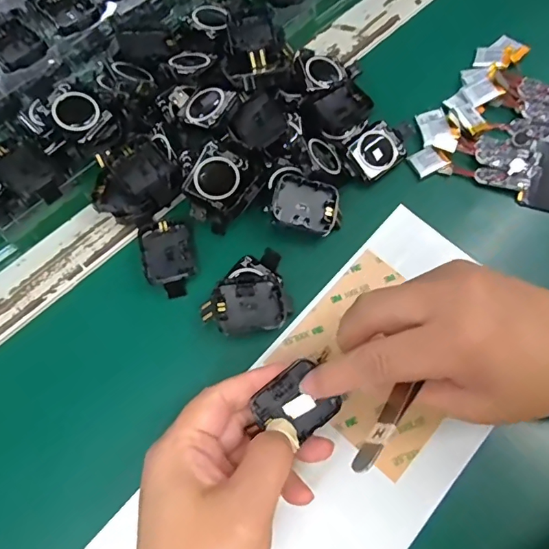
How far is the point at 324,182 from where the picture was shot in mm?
302

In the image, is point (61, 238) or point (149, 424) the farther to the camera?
point (149, 424)

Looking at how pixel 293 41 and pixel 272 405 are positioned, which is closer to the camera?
pixel 272 405

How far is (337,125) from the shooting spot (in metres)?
0.327

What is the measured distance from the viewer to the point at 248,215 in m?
0.308

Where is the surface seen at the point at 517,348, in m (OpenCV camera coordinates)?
(0.099, 0.030, 0.192)

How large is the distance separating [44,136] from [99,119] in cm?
3.8

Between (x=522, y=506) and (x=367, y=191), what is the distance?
218mm

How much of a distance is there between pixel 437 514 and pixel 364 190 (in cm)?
21.4

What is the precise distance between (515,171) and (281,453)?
247mm

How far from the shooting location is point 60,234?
315 mm

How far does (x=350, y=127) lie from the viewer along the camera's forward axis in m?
0.338

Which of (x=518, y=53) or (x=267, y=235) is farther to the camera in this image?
(x=518, y=53)

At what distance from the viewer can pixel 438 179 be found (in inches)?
12.85

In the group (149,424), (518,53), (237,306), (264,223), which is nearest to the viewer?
(237,306)

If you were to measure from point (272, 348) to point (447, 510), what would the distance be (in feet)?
0.495

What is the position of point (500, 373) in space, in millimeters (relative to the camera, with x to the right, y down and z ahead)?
(95, 42, 197)

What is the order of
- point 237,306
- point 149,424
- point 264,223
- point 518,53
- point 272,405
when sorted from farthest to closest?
1. point 149,424
2. point 518,53
3. point 264,223
4. point 237,306
5. point 272,405

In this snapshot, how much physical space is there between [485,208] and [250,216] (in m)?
0.161

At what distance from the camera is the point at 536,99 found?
34.3 cm

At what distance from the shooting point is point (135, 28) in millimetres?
344

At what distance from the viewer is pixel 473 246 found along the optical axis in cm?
31.4

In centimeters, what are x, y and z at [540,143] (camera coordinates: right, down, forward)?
(18.6, -9.2, 33.0)
